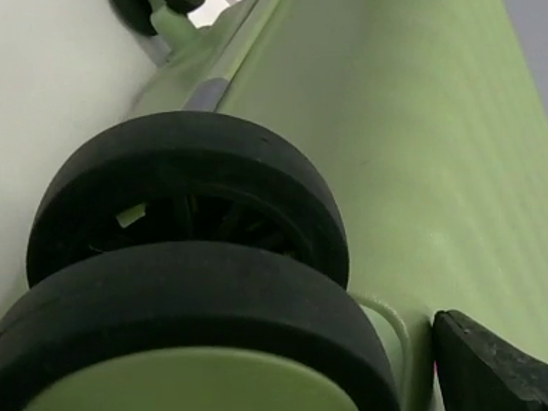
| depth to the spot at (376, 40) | 22.0 cm |
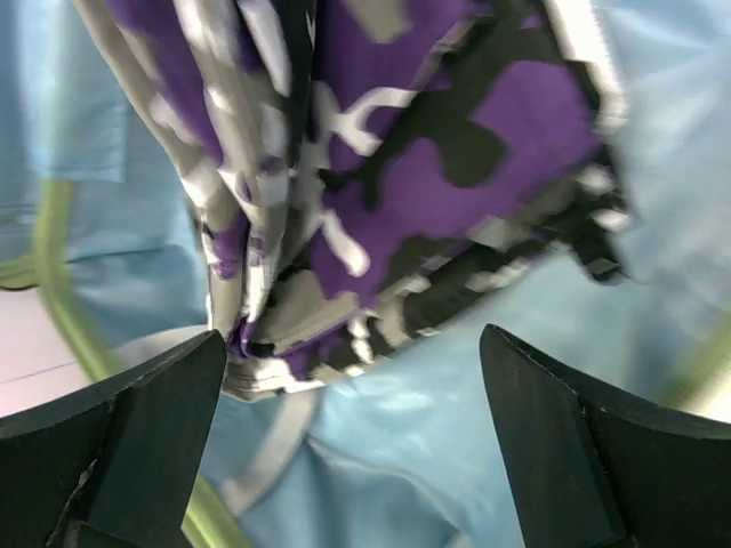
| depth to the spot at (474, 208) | 20.3 cm |
